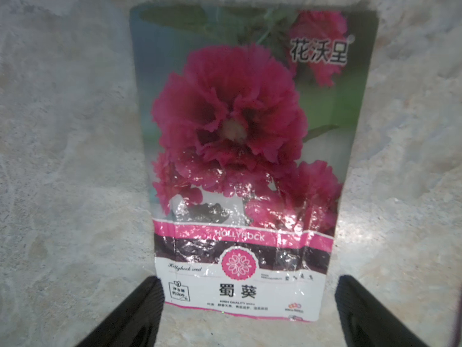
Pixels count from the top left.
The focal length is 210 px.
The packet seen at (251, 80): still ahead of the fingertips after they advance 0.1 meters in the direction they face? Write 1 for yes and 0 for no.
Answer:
0
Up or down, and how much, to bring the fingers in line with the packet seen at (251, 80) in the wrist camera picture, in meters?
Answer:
0.077 up
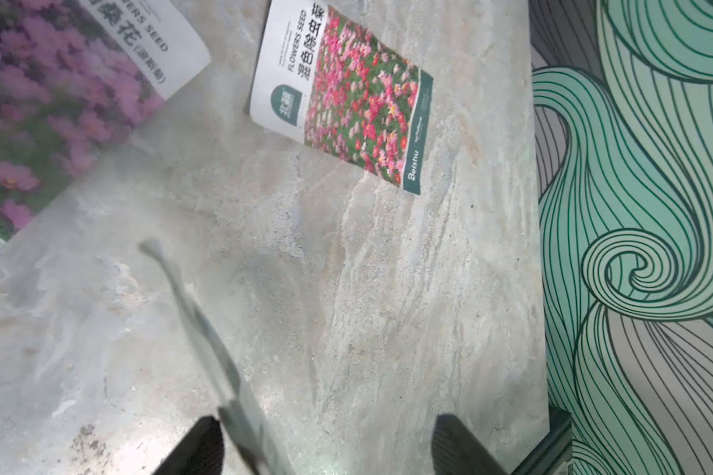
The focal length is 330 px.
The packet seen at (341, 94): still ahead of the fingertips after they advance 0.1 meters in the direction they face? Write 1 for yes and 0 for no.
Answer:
1
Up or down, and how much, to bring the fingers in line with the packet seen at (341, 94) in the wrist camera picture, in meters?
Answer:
0.068 up
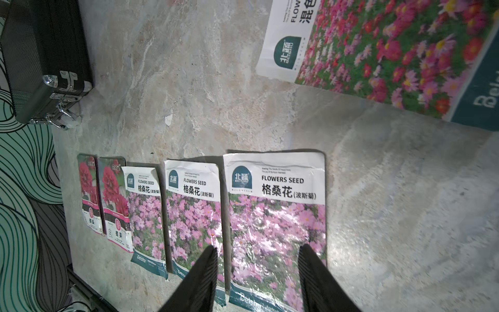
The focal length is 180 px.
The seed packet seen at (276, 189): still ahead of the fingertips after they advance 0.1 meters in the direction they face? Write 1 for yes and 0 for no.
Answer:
0
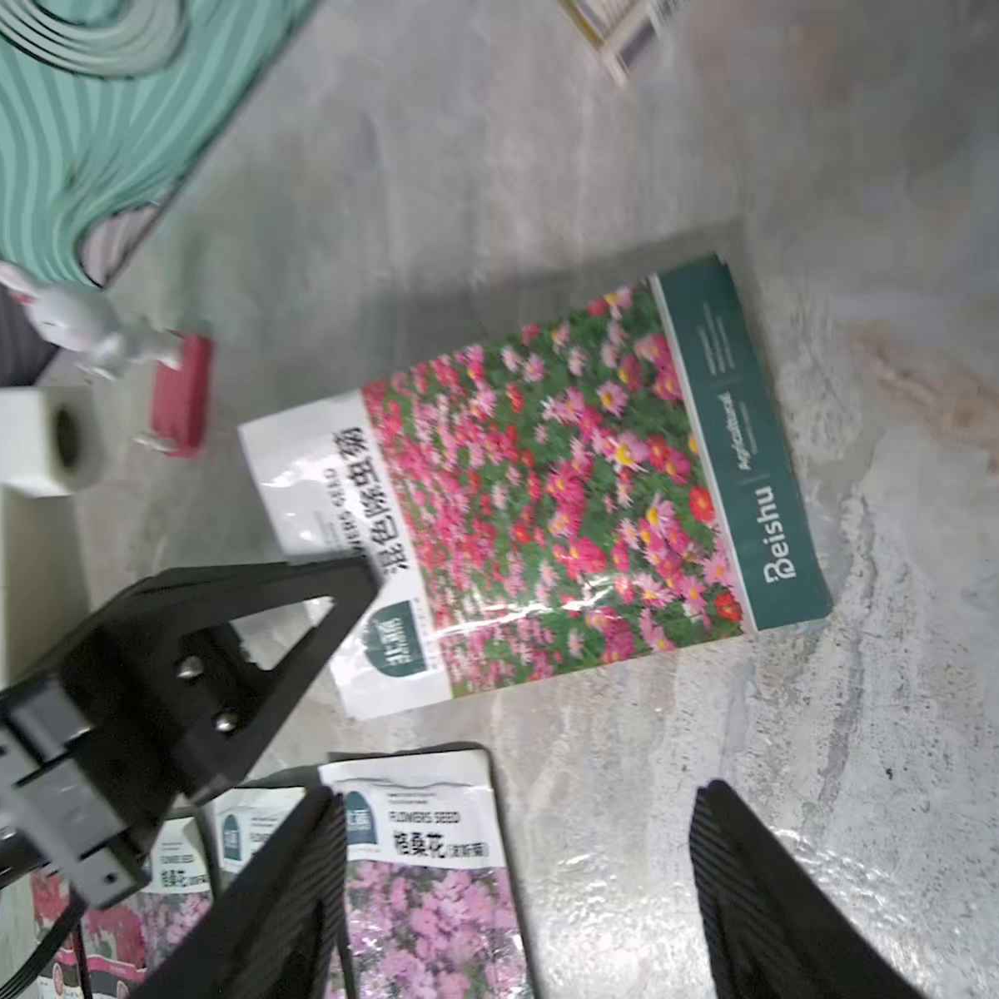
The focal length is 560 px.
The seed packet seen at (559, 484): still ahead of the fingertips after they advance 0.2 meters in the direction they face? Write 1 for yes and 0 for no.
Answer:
0
